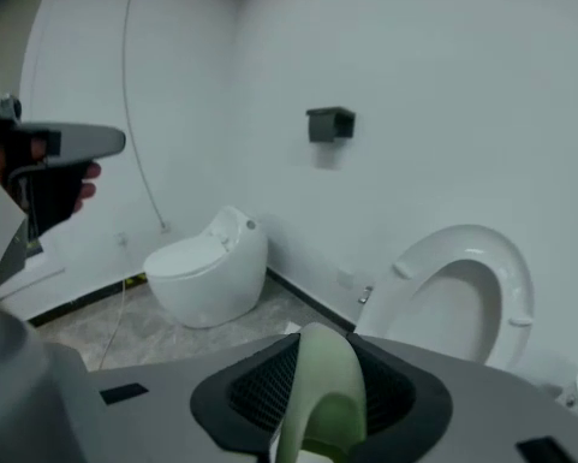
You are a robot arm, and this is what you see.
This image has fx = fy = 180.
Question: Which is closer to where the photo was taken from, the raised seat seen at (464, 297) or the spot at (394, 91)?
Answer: Pretty sure it's the raised seat seen at (464, 297).

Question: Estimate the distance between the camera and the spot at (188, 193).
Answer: The spot at (188, 193) sits about 55.0 inches away.

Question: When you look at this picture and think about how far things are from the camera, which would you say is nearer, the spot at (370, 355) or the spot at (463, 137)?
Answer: Closer: the spot at (370, 355)

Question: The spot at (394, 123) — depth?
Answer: Looks like 20.2 inches.

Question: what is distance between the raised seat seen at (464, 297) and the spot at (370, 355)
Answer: Roughly 14.0 inches in a straight line.

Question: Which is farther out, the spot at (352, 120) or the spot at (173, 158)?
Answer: The spot at (173, 158) is the farther one.

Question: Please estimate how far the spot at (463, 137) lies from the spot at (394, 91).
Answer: Straight line: 11.1 inches.

